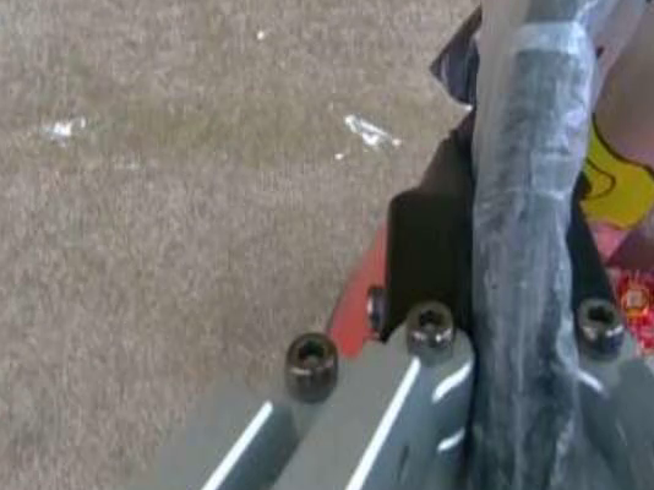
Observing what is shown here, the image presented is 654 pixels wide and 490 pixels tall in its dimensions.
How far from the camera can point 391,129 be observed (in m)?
0.459

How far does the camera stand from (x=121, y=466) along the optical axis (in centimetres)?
37.9

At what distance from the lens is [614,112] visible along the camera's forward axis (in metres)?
0.162

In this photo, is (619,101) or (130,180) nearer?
(619,101)

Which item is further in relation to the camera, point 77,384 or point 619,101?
point 77,384

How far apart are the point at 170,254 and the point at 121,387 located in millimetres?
69

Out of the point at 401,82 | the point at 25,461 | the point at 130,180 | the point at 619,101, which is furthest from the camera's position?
the point at 401,82

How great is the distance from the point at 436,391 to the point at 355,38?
418 millimetres

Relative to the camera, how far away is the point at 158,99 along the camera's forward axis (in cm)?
45.3

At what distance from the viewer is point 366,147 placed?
17.86 inches

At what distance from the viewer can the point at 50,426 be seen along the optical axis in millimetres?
383

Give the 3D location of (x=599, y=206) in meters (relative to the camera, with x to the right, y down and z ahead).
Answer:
(0.091, -0.009, 0.189)

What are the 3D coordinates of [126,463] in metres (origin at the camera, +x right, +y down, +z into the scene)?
(-0.114, 0.094, 0.380)

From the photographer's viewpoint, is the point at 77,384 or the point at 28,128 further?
the point at 28,128

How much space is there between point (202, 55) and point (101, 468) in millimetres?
225

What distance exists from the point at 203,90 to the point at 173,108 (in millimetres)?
24

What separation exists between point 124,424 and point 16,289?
0.095 m

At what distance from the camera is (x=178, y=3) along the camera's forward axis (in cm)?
48.0

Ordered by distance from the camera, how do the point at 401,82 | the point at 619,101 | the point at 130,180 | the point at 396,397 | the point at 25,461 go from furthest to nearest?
the point at 401,82 → the point at 130,180 → the point at 25,461 → the point at 619,101 → the point at 396,397

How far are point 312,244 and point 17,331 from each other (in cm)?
18.2

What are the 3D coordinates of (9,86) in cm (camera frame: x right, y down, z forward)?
(-21.8, -8.4, 44.8)

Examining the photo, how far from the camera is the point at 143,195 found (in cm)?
43.0

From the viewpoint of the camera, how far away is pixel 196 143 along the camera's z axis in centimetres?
44.4
